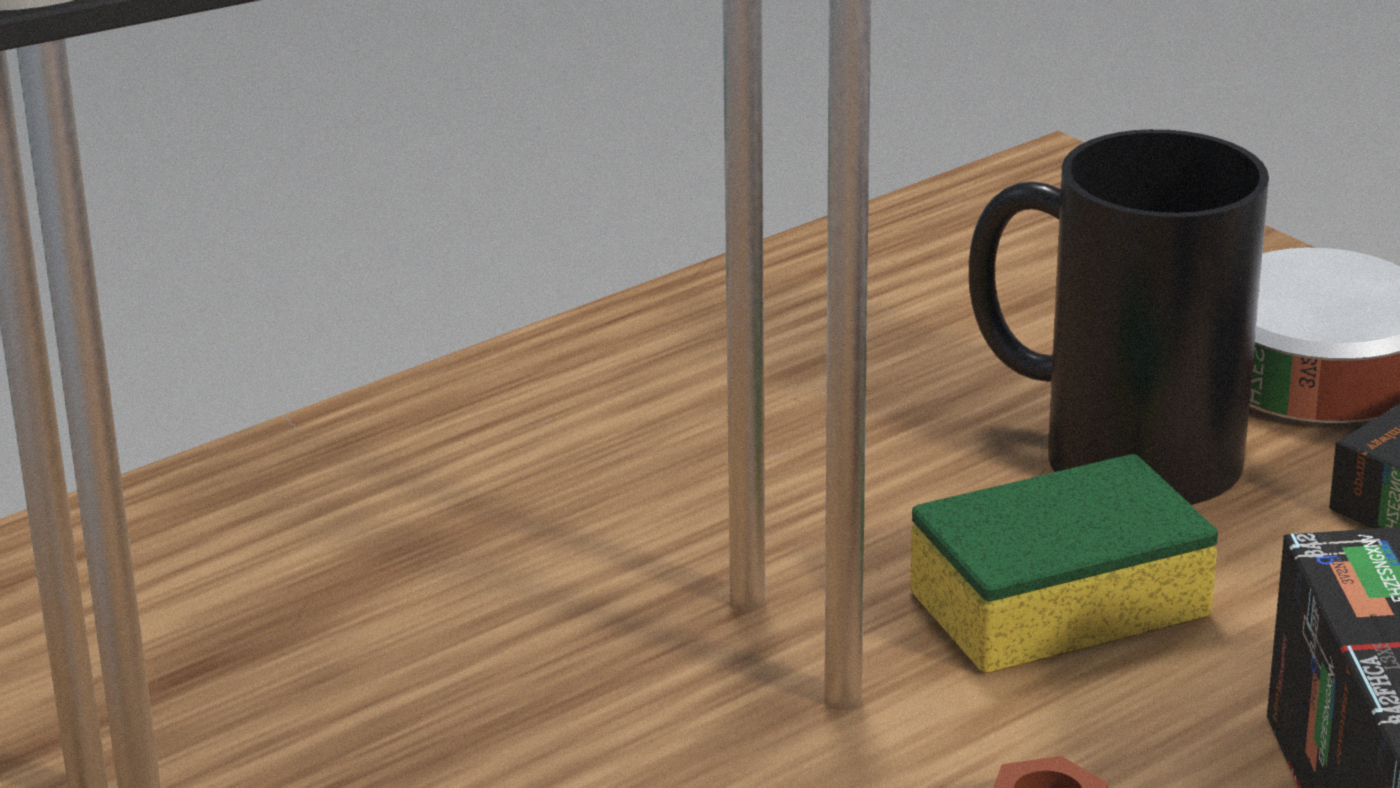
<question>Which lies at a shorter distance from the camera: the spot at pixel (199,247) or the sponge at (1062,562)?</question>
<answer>Looks like the sponge at (1062,562).</answer>
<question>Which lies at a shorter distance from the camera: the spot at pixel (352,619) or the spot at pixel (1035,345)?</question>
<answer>Looks like the spot at pixel (352,619).</answer>
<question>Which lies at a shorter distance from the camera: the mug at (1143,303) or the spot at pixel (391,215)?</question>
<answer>Looks like the mug at (1143,303).</answer>
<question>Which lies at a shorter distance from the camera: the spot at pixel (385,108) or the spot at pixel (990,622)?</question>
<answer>Looks like the spot at pixel (990,622).</answer>
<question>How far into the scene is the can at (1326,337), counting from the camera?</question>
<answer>1088 millimetres.</answer>
